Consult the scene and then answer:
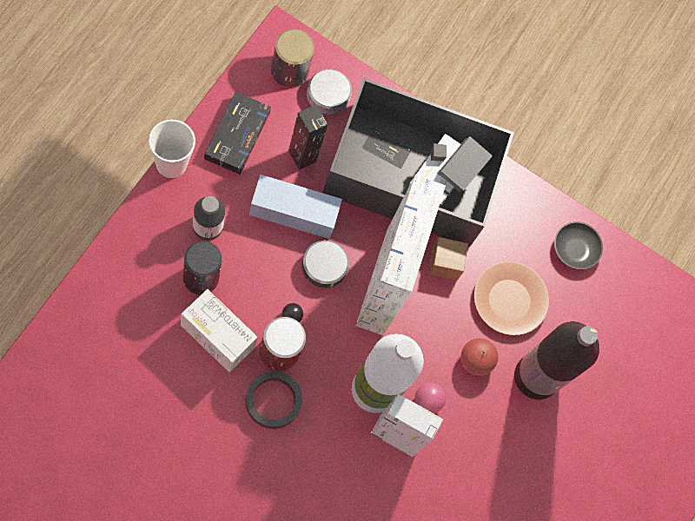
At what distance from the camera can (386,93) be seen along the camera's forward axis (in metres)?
2.488

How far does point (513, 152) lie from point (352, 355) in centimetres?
117.4

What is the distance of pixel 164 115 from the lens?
10.906 feet

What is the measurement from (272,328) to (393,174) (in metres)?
0.430

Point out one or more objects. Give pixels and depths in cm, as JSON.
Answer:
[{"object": "box", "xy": [237, 133], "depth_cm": 250.1}, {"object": "bowl", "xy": [579, 245], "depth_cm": 255.5}]

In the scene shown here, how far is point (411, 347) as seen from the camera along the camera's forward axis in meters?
2.125

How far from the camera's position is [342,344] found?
2.434 m

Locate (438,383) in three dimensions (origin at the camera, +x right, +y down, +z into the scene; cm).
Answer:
(16.7, 22.6, 243.6)

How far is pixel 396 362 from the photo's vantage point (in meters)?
2.147

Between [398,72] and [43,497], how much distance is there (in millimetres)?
1616

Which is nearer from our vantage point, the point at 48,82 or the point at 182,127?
the point at 182,127

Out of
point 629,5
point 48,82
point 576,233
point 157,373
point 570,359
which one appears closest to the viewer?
point 570,359

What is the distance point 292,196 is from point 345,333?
271mm

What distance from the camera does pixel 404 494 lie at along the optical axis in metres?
2.365

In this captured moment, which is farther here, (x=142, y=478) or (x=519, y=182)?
(x=519, y=182)

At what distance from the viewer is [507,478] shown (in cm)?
240.0

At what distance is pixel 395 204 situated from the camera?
2451 millimetres

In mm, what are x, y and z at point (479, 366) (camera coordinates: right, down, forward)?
(238, 191, 2399)
